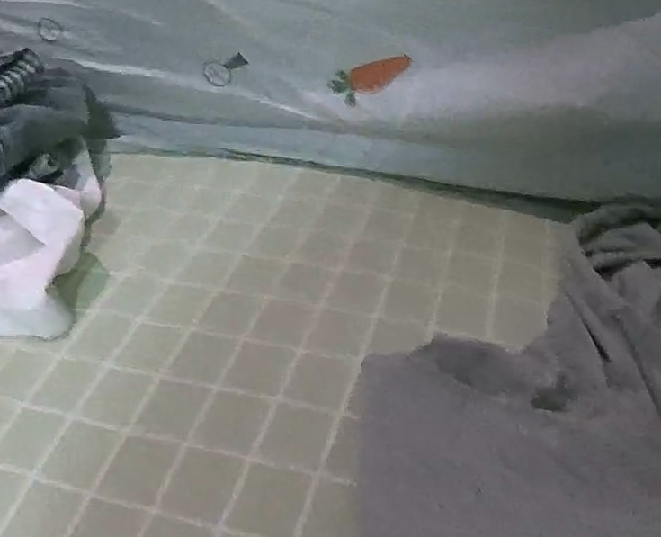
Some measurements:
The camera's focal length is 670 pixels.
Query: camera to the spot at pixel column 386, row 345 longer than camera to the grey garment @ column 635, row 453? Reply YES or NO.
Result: YES.
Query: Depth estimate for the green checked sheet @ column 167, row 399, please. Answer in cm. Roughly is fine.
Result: 38 centimeters.
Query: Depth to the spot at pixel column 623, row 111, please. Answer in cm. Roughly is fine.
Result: 48 centimeters.
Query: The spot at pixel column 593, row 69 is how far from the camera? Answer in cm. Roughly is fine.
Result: 48 centimeters.
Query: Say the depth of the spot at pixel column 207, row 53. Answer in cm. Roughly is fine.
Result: 57 centimeters.
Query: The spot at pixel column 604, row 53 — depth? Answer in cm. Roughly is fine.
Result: 47 centimeters.
